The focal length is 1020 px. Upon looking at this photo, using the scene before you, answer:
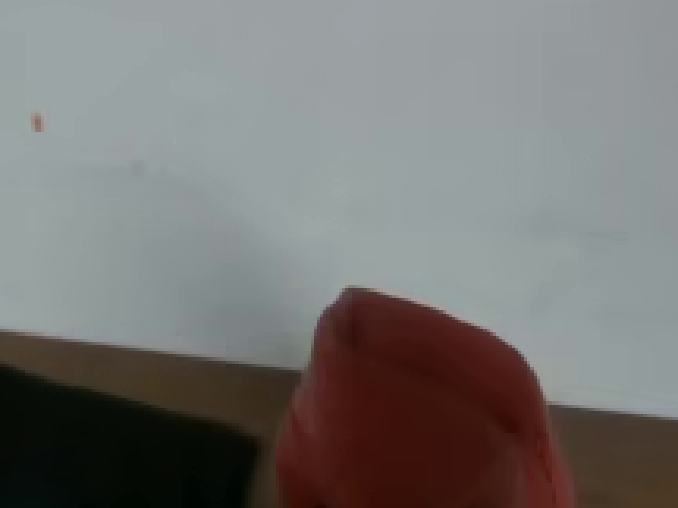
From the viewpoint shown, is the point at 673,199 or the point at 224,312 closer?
the point at 673,199

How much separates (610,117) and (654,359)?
0.180 metres

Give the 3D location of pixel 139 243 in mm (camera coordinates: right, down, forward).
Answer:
(-115, -7, 598)

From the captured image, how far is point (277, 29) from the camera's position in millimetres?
493

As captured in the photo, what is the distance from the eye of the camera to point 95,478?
0.569 meters

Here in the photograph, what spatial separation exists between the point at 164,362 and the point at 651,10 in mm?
367

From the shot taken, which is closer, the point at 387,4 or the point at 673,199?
the point at 387,4

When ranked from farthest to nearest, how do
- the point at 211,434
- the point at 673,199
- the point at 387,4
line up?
the point at 211,434
the point at 673,199
the point at 387,4

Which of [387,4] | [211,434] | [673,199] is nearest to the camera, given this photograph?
[387,4]

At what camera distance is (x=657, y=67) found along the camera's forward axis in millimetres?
480

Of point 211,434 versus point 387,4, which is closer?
point 387,4

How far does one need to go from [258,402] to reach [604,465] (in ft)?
0.699

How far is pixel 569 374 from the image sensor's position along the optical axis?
632 mm

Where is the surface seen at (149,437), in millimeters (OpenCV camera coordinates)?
(-107, 104, 593)

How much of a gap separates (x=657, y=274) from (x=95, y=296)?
0.334 metres

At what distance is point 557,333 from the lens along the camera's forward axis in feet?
1.994

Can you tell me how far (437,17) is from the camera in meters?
0.477

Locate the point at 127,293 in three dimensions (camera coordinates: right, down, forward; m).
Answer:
(-0.128, 0.023, 0.628)

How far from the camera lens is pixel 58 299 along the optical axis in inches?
25.17

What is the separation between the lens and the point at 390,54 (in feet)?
1.623

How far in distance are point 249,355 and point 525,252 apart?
0.632ft

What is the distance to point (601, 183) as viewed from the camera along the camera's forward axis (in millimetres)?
530

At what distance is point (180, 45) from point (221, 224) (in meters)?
0.116
